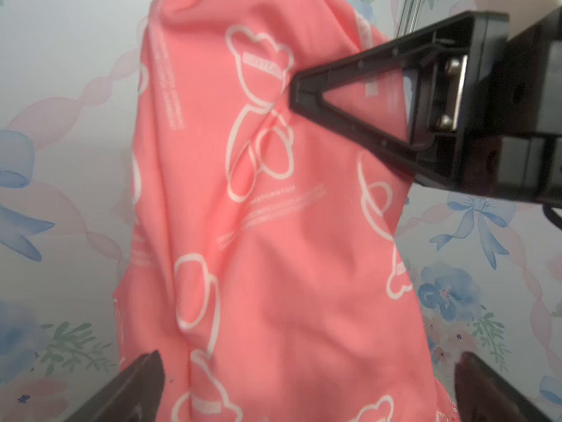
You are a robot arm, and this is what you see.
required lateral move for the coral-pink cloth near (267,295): Left.
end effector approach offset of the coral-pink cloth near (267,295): 3.8 cm.
